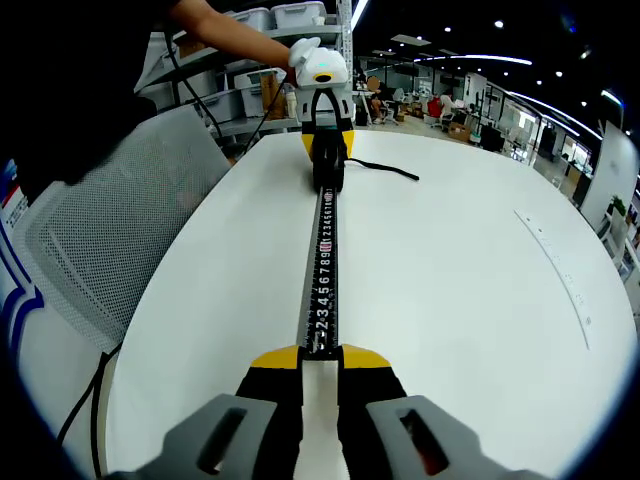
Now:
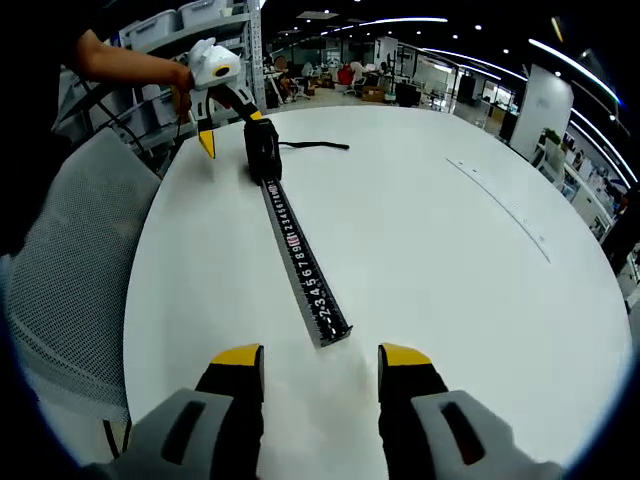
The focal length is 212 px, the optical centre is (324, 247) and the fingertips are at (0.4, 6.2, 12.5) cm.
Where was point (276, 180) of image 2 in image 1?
[335, 190]
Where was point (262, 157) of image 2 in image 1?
[324, 163]
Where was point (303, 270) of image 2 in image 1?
[322, 277]
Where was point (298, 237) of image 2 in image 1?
[332, 244]
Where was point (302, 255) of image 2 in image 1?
[328, 262]
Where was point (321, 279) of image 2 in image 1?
[334, 290]
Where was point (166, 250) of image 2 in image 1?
[214, 230]
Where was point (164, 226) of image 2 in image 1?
[220, 208]
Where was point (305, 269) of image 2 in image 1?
[324, 276]
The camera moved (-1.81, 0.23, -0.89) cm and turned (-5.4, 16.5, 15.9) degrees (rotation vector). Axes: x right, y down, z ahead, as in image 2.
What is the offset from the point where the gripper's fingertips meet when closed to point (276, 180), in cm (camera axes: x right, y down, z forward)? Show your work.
In image 1: (335, 190)
Lens distortion: too large to triangulate
Depth by eye ≈ 27.1 cm
Right of the camera ≈ -6.5 cm
Down from the camera ≈ -9.1 cm
Offset = (right, down, depth) − fingertips = (-6.5, -9.1, 27.1) − (0.4, 6.2, 12.5) = (-6.9, -15.3, 14.6) cm
Between the fingers? no
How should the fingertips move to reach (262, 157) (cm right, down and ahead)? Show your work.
In image 1: (324, 163)
Lens distortion: too large to triangulate
Depth by eye ≈ 25.9 cm
Right of the camera ≈ -8.3 cm
Down from the camera ≈ -12.2 cm
Offset = (right, down, depth) − fingertips = (-8.3, -12.2, 25.9) − (0.4, 6.2, 12.5) = (-8.7, -18.4, 13.4) cm
Between the fingers? no
